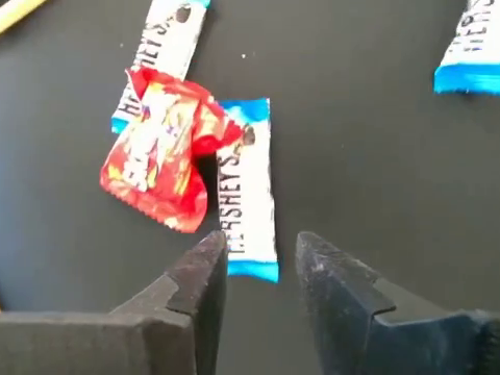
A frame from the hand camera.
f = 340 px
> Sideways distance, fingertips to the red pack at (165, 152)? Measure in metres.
0.045 m left.
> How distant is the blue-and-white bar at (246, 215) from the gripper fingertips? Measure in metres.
0.069 m.
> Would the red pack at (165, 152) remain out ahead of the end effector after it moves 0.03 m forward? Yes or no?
Yes.
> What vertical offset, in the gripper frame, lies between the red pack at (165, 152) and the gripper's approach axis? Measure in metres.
0.015 m up.
